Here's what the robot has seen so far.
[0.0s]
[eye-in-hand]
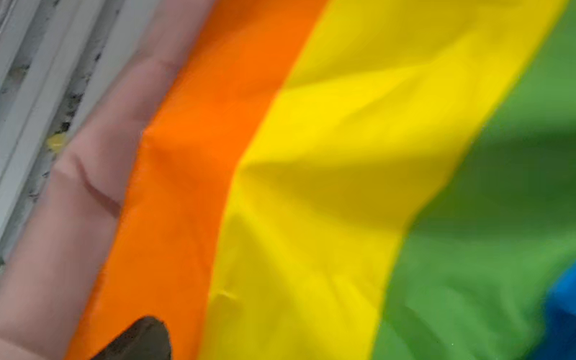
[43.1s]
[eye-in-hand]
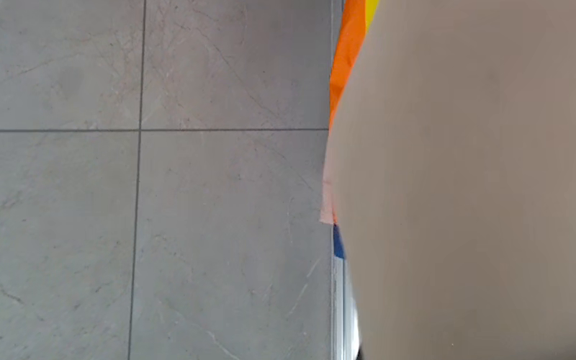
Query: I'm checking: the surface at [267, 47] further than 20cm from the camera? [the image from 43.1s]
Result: Yes
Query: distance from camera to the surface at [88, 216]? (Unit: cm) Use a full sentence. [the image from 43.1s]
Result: The z-distance from the camera to the surface at [88, 216] is 40.3cm.
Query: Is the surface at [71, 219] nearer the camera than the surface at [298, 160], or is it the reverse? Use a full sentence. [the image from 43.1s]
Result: Between the surface at [298, 160] and the surface at [71, 219], the nearer to the camera turns out to be the surface at [71, 219].
